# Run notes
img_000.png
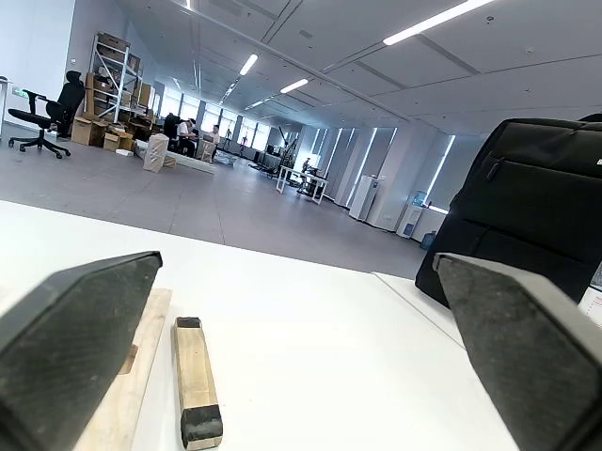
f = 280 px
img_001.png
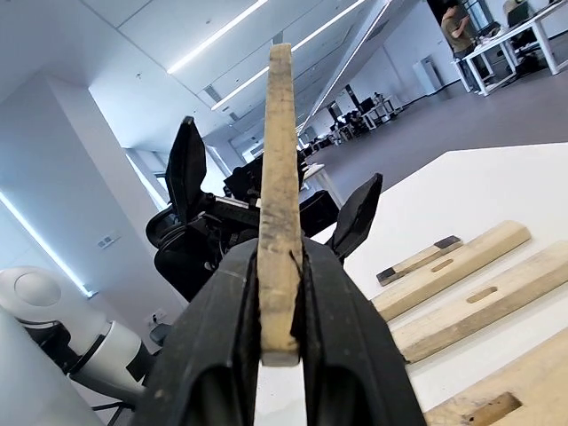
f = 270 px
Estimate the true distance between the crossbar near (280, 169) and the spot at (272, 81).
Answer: 2.2 inches.
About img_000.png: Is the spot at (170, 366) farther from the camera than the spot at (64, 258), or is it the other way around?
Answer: The spot at (64, 258).
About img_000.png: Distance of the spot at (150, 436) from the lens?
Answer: 7.1 inches.
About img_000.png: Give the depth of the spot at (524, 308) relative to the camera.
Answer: 2.4 inches.
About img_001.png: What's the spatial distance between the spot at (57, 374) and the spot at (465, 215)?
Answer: 22.8 inches.
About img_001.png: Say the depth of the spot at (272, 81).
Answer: 4.9 inches.
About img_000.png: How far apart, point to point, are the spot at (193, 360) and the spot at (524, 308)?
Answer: 9.3 inches.
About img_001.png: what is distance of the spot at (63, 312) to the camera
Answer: 11.2 inches.
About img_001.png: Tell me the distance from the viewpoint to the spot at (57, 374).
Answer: 9.7 inches.
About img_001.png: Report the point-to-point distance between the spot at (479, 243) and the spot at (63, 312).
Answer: 19.4 inches.
